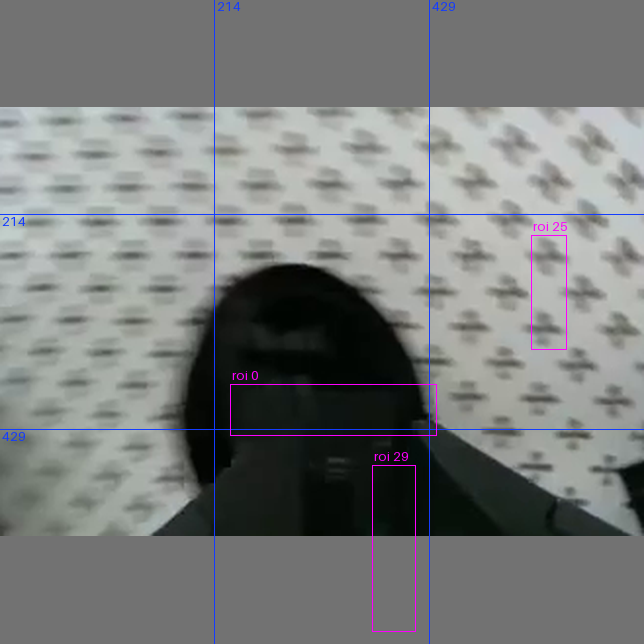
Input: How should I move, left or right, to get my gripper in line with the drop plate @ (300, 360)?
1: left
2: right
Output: 1
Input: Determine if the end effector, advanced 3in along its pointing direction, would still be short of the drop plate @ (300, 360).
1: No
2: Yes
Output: 1
